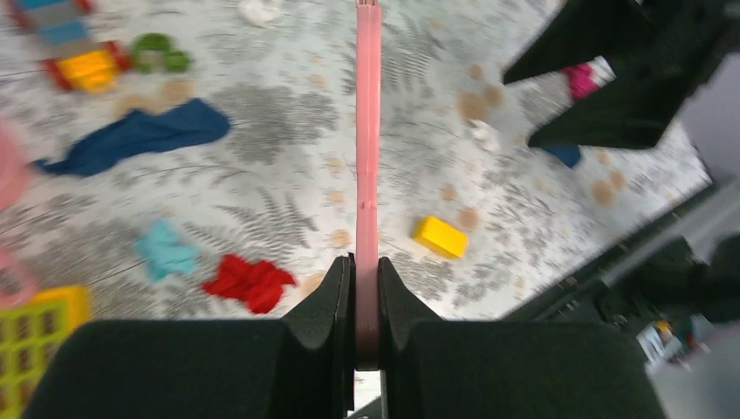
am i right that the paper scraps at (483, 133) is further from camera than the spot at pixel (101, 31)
Yes
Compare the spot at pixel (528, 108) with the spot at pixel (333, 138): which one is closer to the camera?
Going with the spot at pixel (333, 138).
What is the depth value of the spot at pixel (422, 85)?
Its depth is about 45.4cm.
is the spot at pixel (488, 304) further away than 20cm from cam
Yes
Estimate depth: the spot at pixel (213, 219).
Around 34.6cm.
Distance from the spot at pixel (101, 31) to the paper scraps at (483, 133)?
They're about 40.9cm apart.
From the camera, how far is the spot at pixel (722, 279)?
Its depth is about 39.1cm.
